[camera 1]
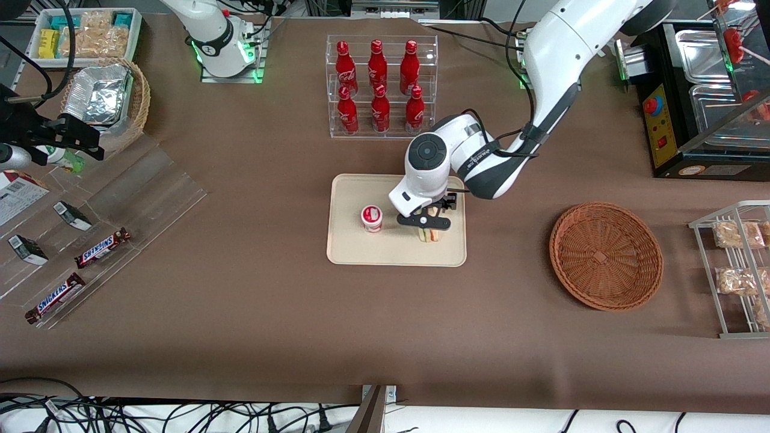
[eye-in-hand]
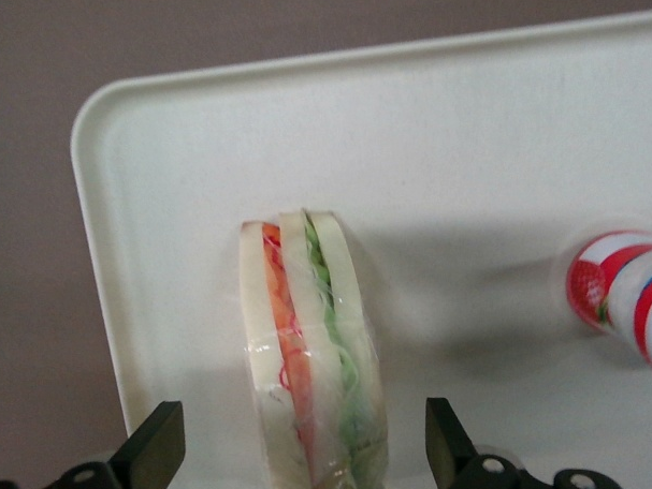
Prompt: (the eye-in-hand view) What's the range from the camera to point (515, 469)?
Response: approx. 9.9 cm

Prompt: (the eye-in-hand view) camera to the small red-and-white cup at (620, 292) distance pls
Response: approx. 16.0 cm

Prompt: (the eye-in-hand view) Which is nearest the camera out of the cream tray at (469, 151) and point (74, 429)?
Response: the cream tray at (469, 151)

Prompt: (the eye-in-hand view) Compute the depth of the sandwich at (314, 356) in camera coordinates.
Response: approx. 14.1 cm

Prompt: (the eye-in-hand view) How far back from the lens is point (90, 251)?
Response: approx. 22.2 cm

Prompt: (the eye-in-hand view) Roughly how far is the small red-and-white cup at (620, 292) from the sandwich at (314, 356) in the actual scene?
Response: approx. 12.3 cm

